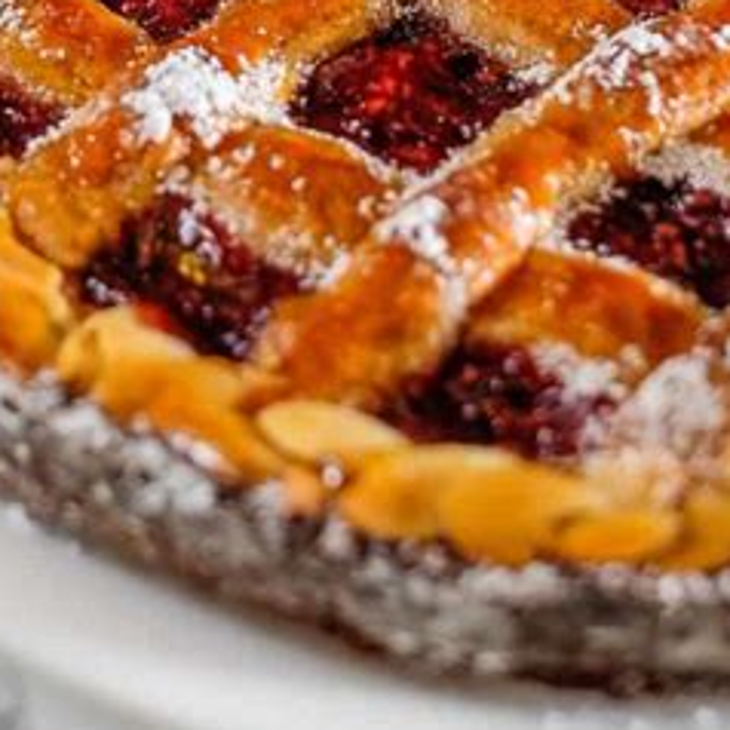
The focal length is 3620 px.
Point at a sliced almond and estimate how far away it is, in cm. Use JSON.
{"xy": [409, 489], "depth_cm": 39.0}
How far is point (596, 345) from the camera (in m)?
0.409
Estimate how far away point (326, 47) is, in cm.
44.7
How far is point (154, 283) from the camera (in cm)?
42.6
